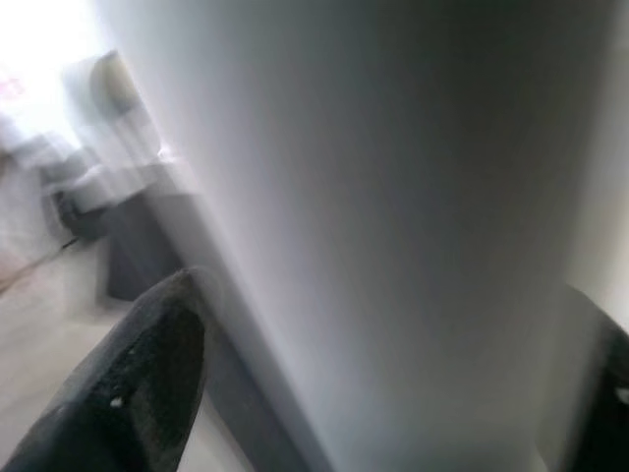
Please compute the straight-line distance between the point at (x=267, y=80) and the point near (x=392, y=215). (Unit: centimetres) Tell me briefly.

~2.9 cm

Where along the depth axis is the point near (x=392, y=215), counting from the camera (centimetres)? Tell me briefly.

6.5 cm.

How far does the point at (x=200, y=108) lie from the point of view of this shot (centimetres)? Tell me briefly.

Close to 8.9 cm.

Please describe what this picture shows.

The picture is a heavily blurred close view of a large, smooth, pale grey surface between dark gripper fingers, with an indistinct, cluttered background at the left.

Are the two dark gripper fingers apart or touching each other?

They are apart.

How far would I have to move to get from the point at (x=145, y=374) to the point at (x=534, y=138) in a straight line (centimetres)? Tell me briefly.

6.9 cm

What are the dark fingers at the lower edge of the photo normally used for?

They are normally used for gripping and holding objects.

